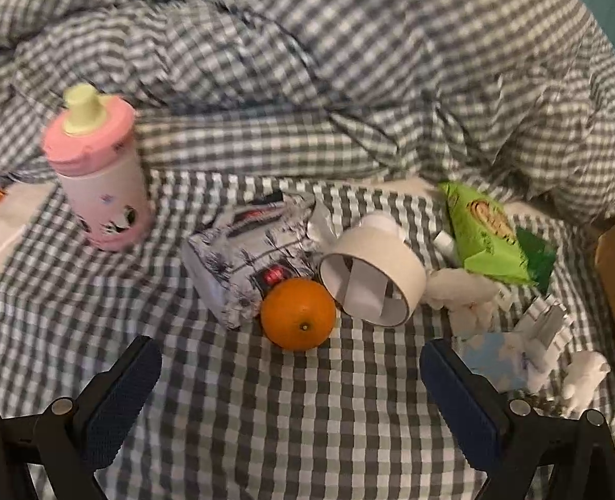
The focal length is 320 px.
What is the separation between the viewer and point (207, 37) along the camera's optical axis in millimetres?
235

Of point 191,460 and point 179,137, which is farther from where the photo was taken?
point 179,137

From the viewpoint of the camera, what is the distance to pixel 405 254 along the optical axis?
0.698 feet

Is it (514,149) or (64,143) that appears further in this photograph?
(514,149)

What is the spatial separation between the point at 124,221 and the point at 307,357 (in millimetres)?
204

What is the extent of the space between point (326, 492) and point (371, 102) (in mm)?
344

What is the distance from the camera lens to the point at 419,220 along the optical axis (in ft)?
1.107

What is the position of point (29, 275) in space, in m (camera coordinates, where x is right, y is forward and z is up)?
(-0.276, 0.224, -0.026)

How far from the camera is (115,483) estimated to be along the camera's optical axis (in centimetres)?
14.8

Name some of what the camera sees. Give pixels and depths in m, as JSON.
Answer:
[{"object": "printed foil pouch", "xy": [245, 258], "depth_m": 0.248}, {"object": "bunched duvet", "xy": [302, 52], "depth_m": 0.244}]

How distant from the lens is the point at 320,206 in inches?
11.20

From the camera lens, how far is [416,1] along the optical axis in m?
0.203

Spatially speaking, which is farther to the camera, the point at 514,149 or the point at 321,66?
the point at 514,149

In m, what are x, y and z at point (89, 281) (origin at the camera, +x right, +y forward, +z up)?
(-0.205, 0.248, -0.030)

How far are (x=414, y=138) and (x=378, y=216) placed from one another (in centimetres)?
13.2

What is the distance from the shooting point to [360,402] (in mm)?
215

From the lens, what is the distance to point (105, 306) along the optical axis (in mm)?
234

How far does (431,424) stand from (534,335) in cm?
14.3
